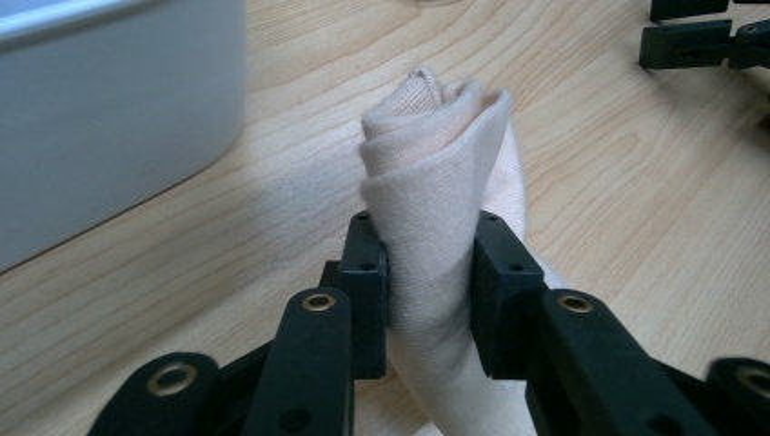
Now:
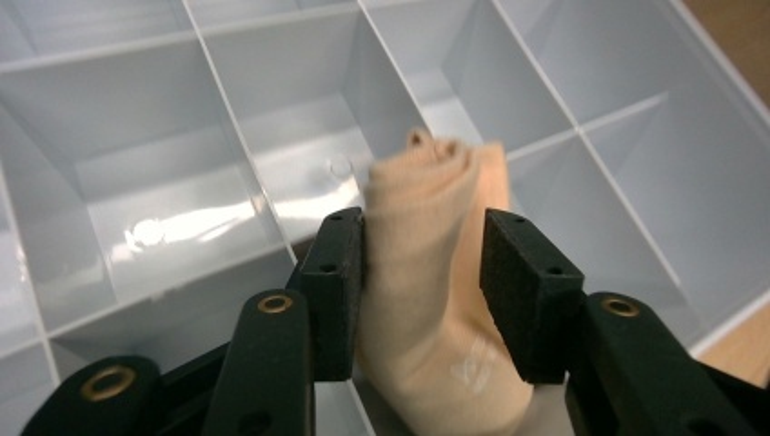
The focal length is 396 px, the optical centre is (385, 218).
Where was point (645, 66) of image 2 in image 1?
out of view
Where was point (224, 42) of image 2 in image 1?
out of view
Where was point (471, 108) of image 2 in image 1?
out of view
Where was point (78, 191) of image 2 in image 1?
out of view
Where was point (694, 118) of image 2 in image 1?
out of view
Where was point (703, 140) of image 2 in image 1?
out of view
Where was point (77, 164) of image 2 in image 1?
out of view
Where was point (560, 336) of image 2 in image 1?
on the gripper
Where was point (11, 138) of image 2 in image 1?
out of view
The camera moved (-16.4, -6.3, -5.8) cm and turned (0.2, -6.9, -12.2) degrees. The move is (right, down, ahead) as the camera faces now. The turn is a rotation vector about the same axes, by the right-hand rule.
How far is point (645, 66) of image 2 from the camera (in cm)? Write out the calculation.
Same point in image 1: out of view, so can't triangulate
Depth ≈ 18.2 cm
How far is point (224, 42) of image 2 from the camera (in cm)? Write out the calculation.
Same point in image 1: out of view, so can't triangulate
Depth ≈ 13.7 cm
